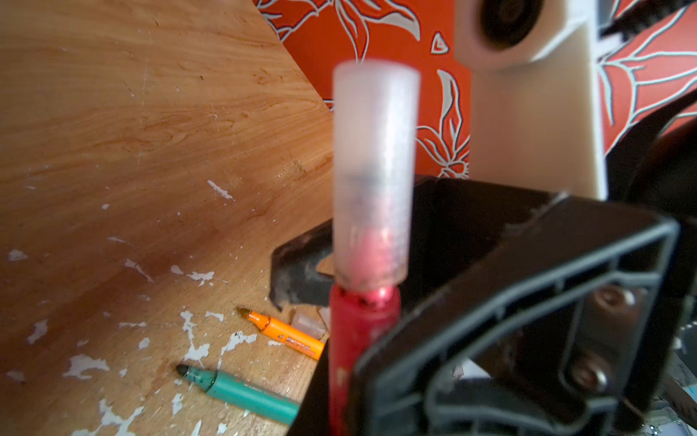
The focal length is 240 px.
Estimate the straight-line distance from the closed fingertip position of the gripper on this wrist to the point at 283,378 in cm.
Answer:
17.0

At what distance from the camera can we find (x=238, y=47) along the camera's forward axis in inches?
16.31

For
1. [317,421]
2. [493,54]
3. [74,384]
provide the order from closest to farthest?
[317,421] → [493,54] → [74,384]

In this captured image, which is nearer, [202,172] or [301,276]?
[301,276]

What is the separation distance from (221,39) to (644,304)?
1.687ft

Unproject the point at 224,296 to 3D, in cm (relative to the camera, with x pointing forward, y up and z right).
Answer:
(21.8, -7.2, -11.6)

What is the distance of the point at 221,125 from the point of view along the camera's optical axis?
308 millimetres

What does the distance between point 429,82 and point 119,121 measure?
554mm

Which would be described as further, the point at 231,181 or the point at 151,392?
the point at 231,181

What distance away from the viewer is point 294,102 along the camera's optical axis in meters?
0.467

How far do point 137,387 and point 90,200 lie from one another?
0.129m

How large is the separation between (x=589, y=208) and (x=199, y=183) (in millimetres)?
289

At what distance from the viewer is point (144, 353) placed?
0.165 meters

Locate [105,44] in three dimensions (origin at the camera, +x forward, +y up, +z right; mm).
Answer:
(244, 154, -250)

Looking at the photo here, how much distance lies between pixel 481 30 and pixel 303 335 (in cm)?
25.2

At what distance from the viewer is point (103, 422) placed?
5.51 inches

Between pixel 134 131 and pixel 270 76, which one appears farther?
pixel 270 76

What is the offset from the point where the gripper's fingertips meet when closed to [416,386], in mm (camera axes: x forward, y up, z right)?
(-50, 21, 12)

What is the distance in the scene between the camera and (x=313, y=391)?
7.3 cm

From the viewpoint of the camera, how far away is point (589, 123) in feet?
0.260

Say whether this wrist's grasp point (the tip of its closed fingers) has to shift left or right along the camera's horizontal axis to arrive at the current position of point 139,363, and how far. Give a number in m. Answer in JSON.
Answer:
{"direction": "left", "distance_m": 0.141}

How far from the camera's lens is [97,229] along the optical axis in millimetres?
176

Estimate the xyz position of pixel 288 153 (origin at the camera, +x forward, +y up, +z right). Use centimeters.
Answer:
(38.1, 8.2, -10.3)

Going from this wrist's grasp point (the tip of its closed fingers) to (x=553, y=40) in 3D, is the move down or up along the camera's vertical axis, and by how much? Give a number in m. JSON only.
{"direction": "up", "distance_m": 0.100}

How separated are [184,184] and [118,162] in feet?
0.157

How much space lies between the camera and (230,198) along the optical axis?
0.881ft

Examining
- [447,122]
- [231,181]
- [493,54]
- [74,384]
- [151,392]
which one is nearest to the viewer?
[493,54]
